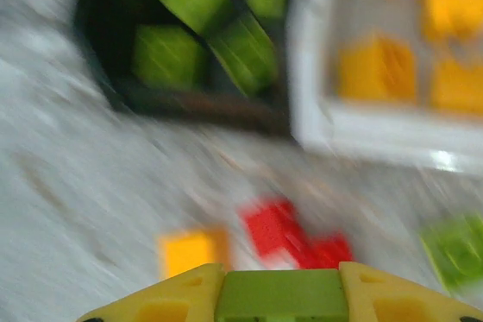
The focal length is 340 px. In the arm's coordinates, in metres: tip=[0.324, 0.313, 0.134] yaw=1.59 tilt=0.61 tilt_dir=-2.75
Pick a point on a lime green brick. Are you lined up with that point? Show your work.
Lime green brick: at (281, 314)
Going straight down, the gripper lands at: (280, 280)
Gap right in the image ≈ 0.006 m
Gap up in the image ≈ -0.001 m
Image right, in the arm's axes = (cos(yaw), sin(yaw)) = (cos(1.59), sin(1.59)) = (-0.019, 1.000)
Image up, in the arm's axes = (-sin(yaw), cos(yaw)) = (-1.000, -0.019)
Move = gap right × image right + gap up × image up = 0.006 × (-0.019, 1.000) + (-0.001) × (-1.000, -0.019) = (0.001, 0.006) m
Target = tip + move = (0.324, 0.313) + (0.001, 0.006) = (0.325, 0.319) m
Distance to move = √(0.001² + 0.006²) = 0.006 m
Lined up (within 0.02 m)? 0.006 < 0.02, so yes
